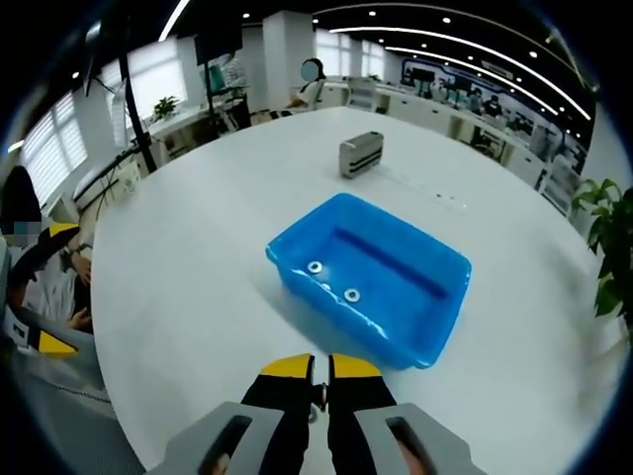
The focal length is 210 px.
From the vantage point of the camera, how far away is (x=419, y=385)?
14.6 cm

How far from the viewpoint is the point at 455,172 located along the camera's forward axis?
411mm

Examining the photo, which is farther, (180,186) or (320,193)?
(180,186)

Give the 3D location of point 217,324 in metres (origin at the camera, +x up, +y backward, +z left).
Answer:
(-0.071, -0.186, 0.103)

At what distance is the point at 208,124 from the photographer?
5.972 feet

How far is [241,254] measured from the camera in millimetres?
245

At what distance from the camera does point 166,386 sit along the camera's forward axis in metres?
0.136

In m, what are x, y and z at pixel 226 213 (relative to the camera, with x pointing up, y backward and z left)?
(0.064, -0.300, 0.145)

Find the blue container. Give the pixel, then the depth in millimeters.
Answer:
(435, 297), 201 millimeters

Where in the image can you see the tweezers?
(318, 394)

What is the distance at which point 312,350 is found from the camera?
0.173 meters

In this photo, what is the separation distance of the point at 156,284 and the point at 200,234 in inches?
3.89

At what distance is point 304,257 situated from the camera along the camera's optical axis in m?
0.233

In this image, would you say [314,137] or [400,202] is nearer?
[400,202]

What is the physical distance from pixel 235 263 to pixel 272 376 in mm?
184

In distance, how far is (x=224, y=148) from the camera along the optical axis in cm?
49.9

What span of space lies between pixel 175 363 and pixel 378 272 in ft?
0.787

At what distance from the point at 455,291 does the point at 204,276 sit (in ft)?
0.897

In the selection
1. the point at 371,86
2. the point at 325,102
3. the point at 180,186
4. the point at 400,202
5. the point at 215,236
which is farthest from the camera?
the point at 325,102
